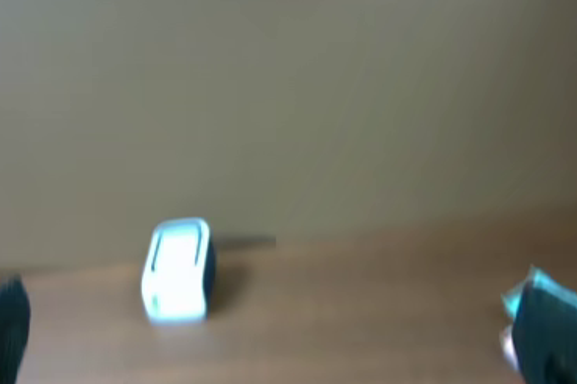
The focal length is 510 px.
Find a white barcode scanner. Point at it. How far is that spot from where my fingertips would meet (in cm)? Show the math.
Where the fingertips would meet: at (270, 307), depth ≈ 9.5 cm
White barcode scanner: at (176, 280), depth ≈ 69.3 cm
Ahead = object depth − fingertip depth = 69.3 − 9.5 = 59.8 cm
Right of the fingertips ≈ -12.9 cm
Down from the fingertips ≈ 18.3 cm
Distance = √(ahead² + right² + down²) = √(59.8² + (-12.9)² + 18.3²) = 63.9 cm
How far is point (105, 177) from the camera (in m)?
0.805
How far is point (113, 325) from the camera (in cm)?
72.4
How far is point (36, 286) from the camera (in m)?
0.857
